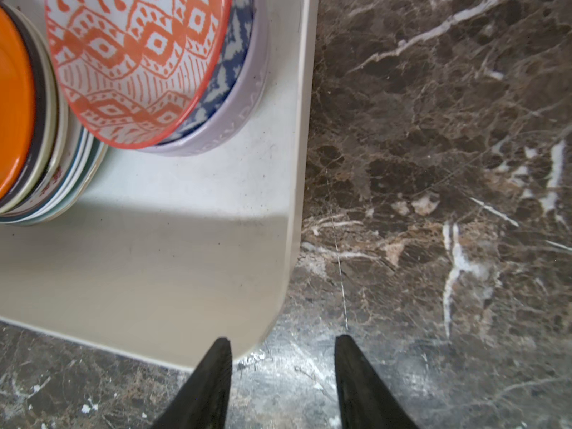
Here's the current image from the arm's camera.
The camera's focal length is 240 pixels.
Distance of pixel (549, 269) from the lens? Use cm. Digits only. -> 14.7
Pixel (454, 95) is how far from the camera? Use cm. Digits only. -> 15.3
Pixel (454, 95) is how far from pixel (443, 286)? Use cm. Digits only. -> 11.5
